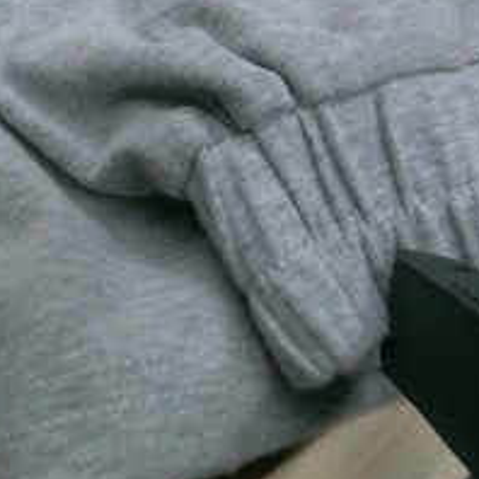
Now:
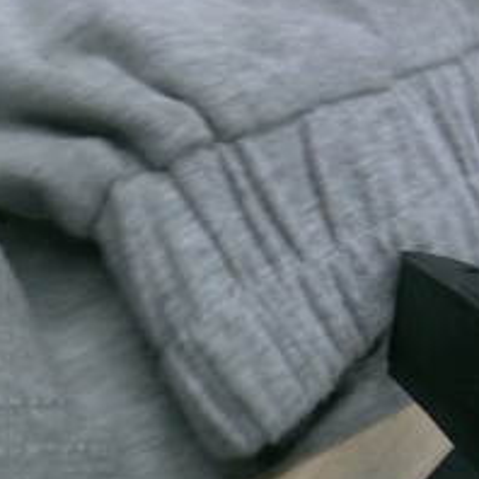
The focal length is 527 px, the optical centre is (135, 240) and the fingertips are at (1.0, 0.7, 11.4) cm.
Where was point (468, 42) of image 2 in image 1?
out of view
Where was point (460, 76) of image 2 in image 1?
out of view
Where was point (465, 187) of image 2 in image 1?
out of view
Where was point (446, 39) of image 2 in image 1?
out of view
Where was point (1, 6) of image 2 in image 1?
[102, 0]
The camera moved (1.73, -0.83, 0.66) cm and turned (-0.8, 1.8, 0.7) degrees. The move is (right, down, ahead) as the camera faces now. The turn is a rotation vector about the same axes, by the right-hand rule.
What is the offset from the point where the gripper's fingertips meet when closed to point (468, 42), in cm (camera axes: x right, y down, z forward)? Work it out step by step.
Match in image 1: out of view, so can't triangulate
Estimated depth ≈ 11.7 cm
Right of the camera = (x − centre x) × depth / focal length = (468 − 135) × 11.7 / 527 = 7.4 cm
Down from the camera = (y − centre y) × depth / focal length = (42 − 240) × 11.7 / 527 = -4.4 cm
From the fingertips = (right, down, depth) − fingertips = (7.4, -4.4, 11.7) − (1.0, 0.7, 11.4) = (6.4, -5.1, 0.3) cm
Between the fingers? no
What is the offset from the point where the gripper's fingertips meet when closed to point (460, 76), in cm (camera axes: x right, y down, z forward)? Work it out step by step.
Match in image 1: out of view, so can't triangulate
Estimated depth ≈ 11.2 cm
Right of the camera = (x − centre x) × depth / focal length = (460 − 135) × 11.2 / 527 = 6.9 cm
Down from the camera = (y − centre y) × depth / focal length = (76 − 240) × 11.2 / 527 = -3.5 cm
From the fingertips = (right, down, depth) − fingertips = (6.9, -3.5, 11.2) − (1.0, 0.7, 11.4) = (5.9, -4.2, -0.2) cm
Between the fingers? no
